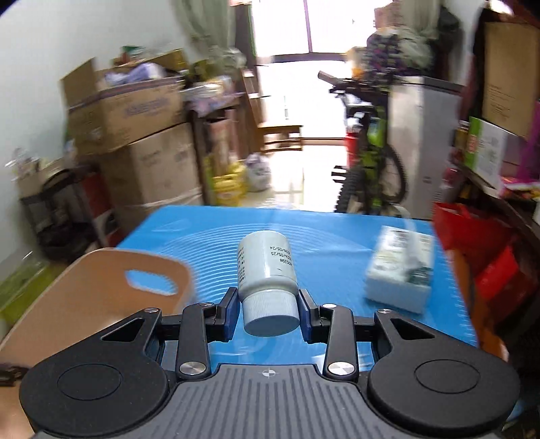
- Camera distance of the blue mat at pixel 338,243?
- 45.6cm
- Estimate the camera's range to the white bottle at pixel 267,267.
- 12.4cm
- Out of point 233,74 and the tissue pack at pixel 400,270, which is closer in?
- the tissue pack at pixel 400,270
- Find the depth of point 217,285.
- 39.1cm
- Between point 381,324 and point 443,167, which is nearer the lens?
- point 381,324
